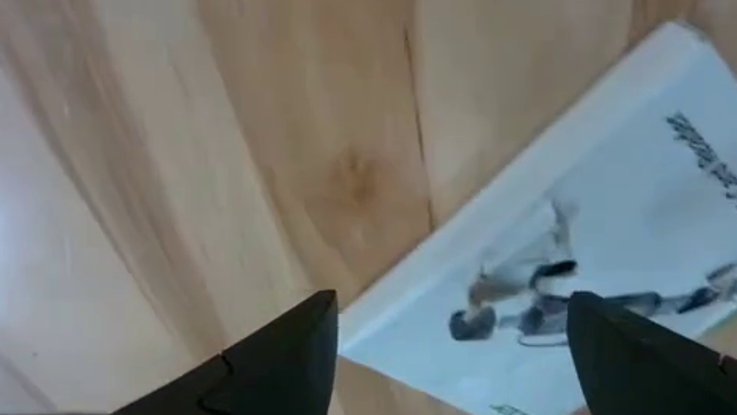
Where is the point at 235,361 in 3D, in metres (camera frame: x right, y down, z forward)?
(-0.019, 0.022, 0.073)

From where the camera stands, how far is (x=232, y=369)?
0.070 meters

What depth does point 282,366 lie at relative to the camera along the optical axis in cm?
7.2

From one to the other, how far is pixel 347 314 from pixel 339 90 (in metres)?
0.075

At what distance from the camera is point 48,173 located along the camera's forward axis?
5.44 inches

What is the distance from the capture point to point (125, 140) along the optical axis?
0.441 feet

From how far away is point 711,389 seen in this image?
0.060 m

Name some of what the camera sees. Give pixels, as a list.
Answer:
- packet [622,254]

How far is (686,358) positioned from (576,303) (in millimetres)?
31

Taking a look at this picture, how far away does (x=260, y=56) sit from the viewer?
0.123 meters

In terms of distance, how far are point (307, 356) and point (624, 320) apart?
5.5cm

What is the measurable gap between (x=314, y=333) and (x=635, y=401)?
0.053 m

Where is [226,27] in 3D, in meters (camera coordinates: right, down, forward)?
(-0.032, -0.041, 0.120)

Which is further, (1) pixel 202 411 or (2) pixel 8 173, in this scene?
(2) pixel 8 173

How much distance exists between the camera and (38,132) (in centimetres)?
13.2

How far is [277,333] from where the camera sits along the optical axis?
3.26 inches
